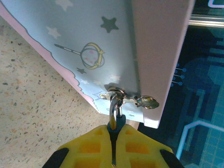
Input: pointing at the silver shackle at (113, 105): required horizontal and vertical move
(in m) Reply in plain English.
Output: Move 0.000 meters left and 0.021 meters up to align with the silver shackle at (113, 105).
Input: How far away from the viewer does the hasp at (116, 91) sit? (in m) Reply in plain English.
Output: Close to 0.095 meters.
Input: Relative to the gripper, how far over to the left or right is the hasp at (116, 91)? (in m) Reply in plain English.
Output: For the hasp at (116, 91): 0.002 meters right.
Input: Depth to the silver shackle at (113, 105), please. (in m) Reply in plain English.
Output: 0.088 meters from the camera.
